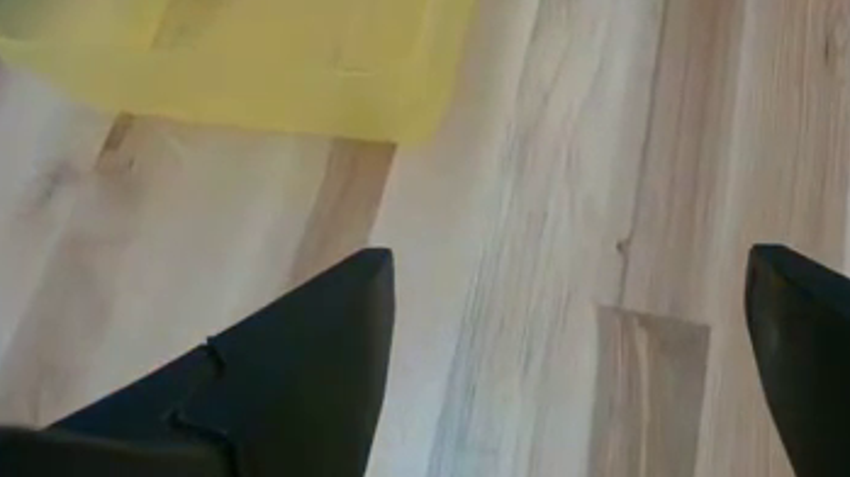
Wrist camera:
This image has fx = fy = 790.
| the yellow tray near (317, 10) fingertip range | 281 mm |
